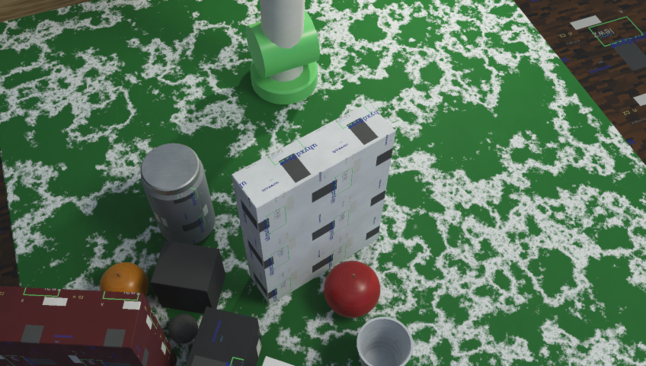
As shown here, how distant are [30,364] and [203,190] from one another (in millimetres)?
307

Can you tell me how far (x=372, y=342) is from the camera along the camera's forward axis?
0.89 metres

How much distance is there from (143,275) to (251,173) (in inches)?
10.98

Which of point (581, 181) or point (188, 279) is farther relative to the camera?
point (581, 181)

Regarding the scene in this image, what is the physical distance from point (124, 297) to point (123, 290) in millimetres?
189

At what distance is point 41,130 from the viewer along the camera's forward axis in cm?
110.8

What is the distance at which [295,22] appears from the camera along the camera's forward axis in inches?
39.98

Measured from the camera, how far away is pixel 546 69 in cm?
119.8

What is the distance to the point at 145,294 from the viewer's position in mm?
916

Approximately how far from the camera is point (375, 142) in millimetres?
769

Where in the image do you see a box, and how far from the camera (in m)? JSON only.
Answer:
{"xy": [188, 277], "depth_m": 0.870}

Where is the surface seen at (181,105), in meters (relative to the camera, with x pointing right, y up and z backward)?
(-0.245, 0.134, -1.141)

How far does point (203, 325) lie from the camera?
0.82 metres

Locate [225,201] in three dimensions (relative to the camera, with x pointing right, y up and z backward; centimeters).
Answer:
(-15.4, -2.9, -103.4)

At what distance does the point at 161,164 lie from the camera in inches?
34.84

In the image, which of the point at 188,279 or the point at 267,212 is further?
the point at 188,279

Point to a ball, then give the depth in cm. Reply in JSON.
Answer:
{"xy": [183, 329], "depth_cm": 87.8}

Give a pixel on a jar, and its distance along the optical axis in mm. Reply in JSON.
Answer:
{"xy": [178, 193], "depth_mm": 873}

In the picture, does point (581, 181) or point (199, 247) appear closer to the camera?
point (199, 247)

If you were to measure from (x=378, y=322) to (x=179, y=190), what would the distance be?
12.35 inches
